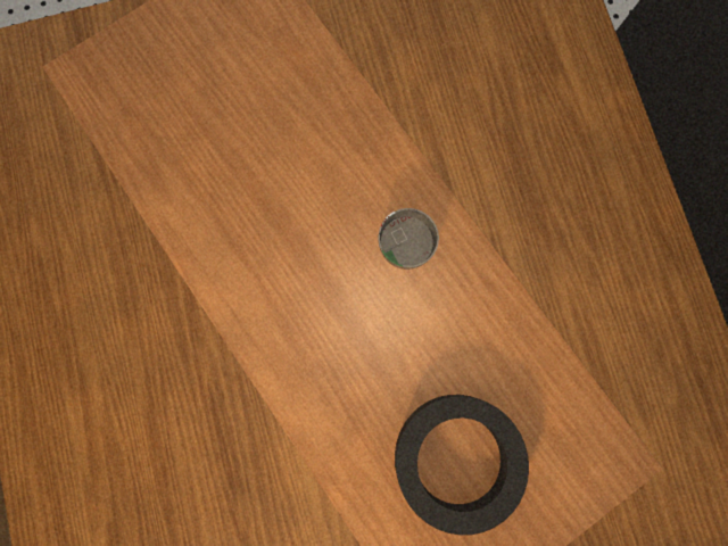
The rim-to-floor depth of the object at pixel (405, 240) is 2.0 centimeters.
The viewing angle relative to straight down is 9 degrees.
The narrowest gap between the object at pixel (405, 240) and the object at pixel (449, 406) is 11.7 centimeters.
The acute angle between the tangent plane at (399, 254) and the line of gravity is 90 degrees.
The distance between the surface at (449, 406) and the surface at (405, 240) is 15.5 centimeters.
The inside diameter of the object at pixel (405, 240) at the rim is 5.2 centimeters.
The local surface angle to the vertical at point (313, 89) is 90 degrees.
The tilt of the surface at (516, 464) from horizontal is 0 degrees.
